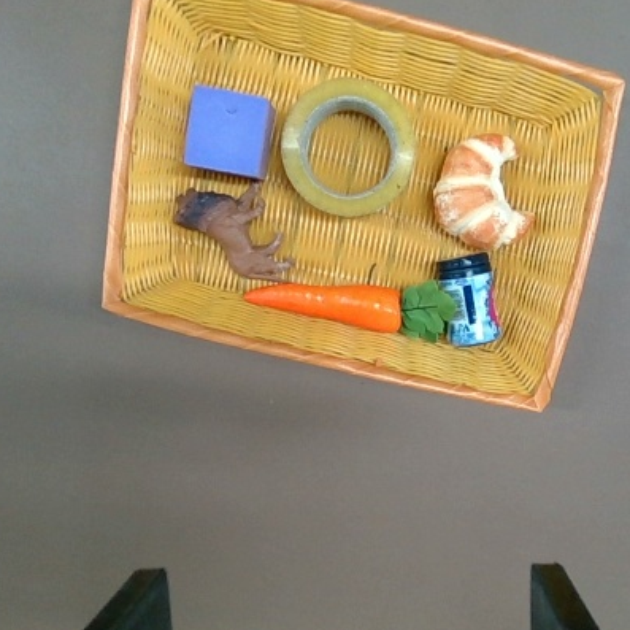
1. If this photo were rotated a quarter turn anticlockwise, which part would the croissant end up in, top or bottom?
top
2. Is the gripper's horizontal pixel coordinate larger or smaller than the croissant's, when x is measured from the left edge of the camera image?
smaller
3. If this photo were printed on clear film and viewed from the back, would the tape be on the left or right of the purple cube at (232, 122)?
left
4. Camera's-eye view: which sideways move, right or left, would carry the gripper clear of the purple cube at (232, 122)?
right
